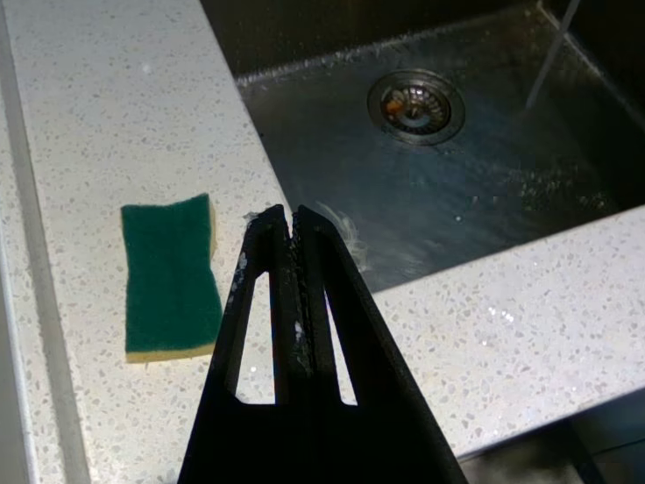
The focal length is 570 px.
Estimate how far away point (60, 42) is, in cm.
44.1
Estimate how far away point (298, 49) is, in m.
0.703
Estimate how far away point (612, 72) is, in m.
0.714
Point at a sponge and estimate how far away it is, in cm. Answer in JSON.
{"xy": [168, 277], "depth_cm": 33.9}
